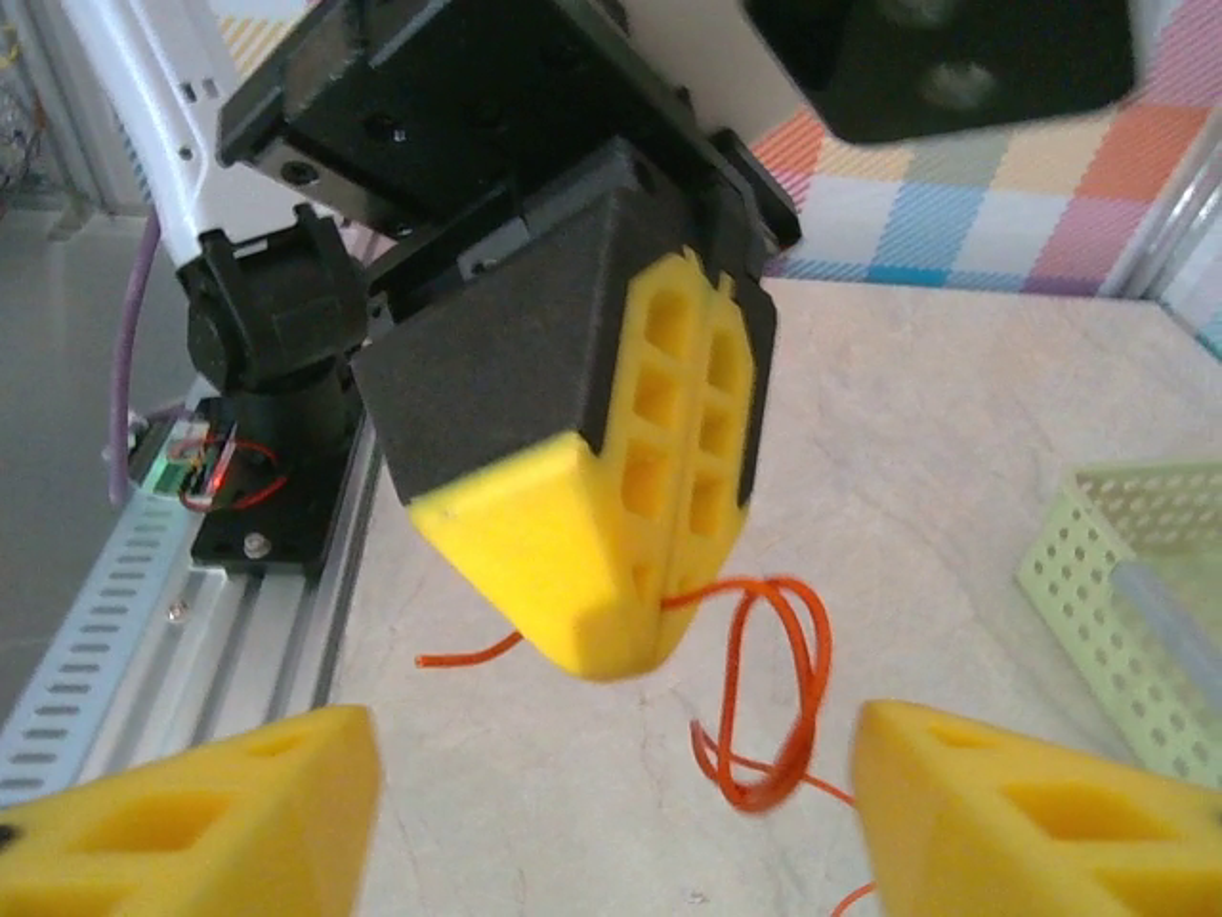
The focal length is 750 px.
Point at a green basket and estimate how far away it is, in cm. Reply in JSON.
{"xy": [1121, 572], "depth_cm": 35.5}
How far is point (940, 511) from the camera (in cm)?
48.9
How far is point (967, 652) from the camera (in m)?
0.409
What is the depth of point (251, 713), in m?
0.346
